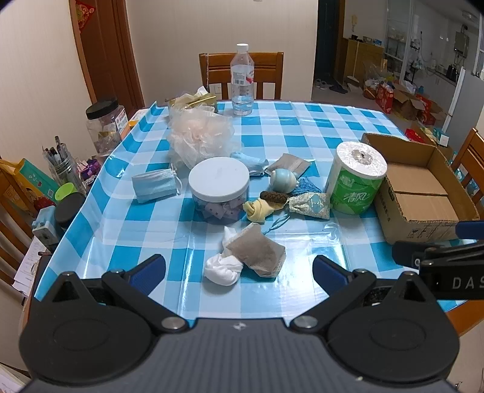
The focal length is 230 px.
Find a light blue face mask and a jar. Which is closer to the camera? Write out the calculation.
Light blue face mask: at (153, 184), depth ≈ 40.4 cm
Jar: at (217, 180), depth ≈ 35.0 cm
Depths: 35.0 < 40.4
Closer: jar
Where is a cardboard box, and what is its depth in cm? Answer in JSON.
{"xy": [407, 104], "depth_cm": 224.6}
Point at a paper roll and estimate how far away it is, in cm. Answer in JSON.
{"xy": [358, 169], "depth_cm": 31.9}
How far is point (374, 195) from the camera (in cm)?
35.2
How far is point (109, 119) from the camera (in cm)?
46.6
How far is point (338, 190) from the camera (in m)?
0.366
